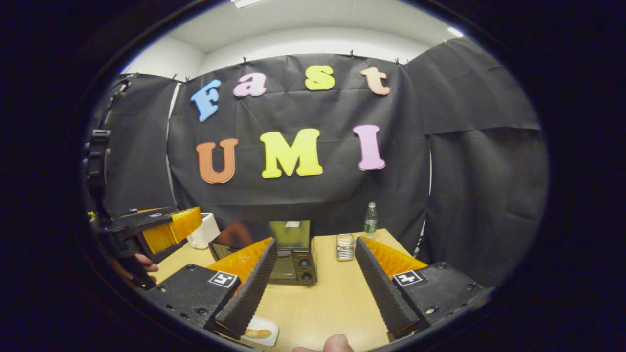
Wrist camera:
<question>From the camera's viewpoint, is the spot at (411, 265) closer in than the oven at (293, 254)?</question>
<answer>yep</answer>
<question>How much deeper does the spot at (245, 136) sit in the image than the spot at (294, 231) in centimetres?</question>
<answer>approximately 33.2 cm</answer>
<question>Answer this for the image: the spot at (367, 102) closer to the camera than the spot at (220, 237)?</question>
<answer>nope</answer>
